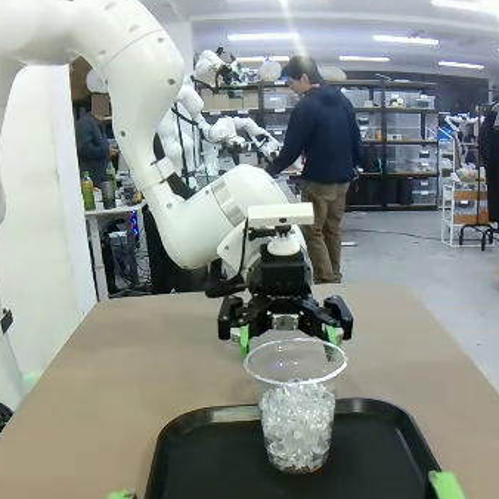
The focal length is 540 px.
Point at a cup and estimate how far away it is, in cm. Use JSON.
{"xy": [294, 372], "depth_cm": 47.8}
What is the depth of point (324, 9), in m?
5.099
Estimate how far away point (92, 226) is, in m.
2.871
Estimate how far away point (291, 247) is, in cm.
61.1
